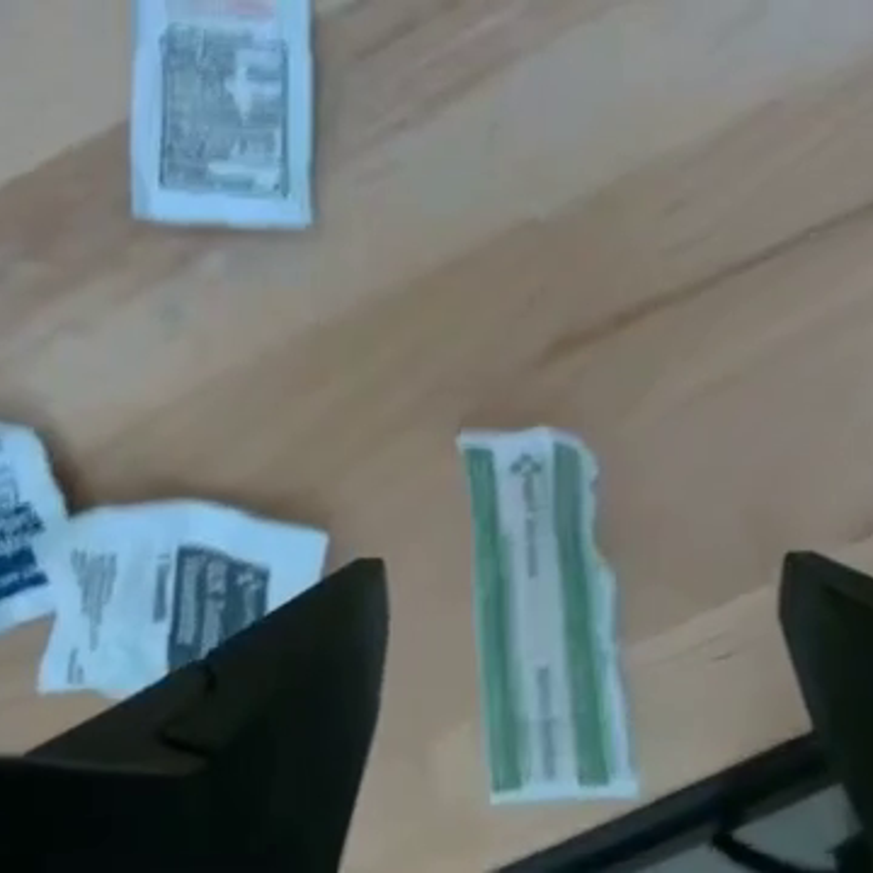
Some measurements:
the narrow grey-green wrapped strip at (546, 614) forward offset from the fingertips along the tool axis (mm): 47
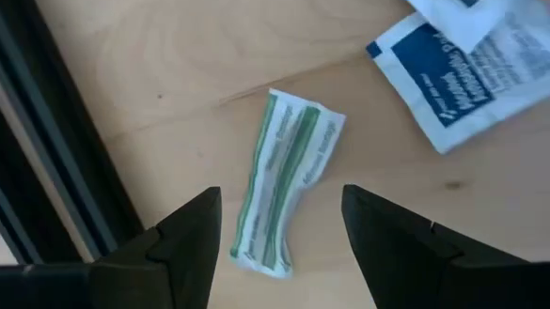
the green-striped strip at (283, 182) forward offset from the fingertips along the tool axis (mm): 24
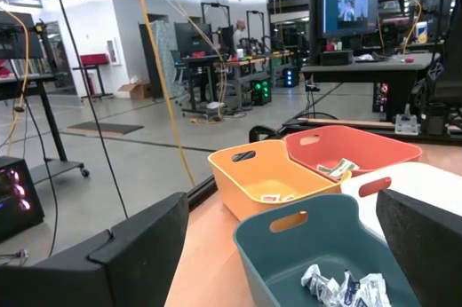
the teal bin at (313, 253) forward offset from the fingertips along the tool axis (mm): 181
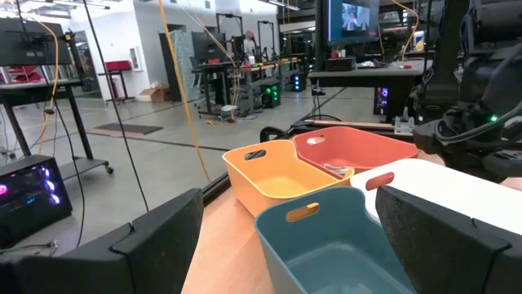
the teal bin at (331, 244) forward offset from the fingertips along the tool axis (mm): 183
